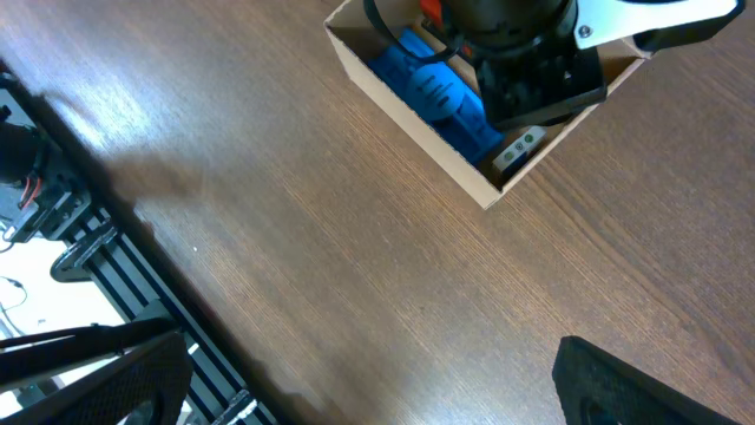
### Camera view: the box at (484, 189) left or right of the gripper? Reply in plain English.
Right, that's it.

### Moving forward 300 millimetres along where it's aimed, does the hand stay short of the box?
No.

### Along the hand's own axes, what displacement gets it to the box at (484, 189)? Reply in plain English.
Move 81 millimetres right, 33 millimetres down and 196 millimetres forward.

